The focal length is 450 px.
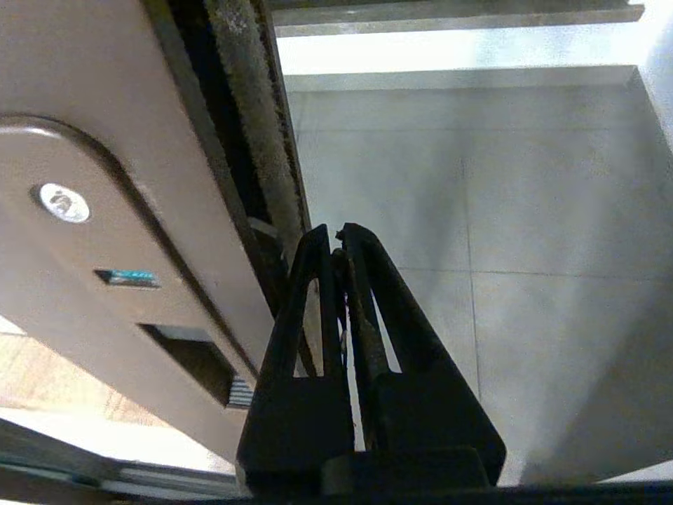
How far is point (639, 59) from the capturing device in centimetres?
155.7

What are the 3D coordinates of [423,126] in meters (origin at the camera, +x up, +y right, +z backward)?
(0.425, 0.289, -1.555)

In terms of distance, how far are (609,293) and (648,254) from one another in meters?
0.162

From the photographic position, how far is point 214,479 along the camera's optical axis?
109.6 centimetres

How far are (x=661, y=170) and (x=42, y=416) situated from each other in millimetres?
1898

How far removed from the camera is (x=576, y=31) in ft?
4.995

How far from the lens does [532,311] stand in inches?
47.29

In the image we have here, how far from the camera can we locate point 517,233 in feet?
4.324

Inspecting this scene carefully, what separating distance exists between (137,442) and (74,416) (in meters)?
0.210

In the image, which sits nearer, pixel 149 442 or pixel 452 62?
pixel 149 442

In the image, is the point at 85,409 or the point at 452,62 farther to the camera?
the point at 452,62

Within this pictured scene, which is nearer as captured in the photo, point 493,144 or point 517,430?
point 517,430

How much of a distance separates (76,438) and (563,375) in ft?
4.136

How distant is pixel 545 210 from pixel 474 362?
1.661 feet

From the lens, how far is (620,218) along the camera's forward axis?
1.305 metres

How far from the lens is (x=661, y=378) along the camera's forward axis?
1.091 m

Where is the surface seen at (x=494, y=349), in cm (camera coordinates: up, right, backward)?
(-24.3, 39.3, -116.2)

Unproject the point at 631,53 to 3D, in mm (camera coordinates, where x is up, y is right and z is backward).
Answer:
(650, 959, -1548)

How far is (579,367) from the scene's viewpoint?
1.120 m

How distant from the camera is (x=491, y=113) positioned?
60.97 inches

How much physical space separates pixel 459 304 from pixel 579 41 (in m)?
1.006
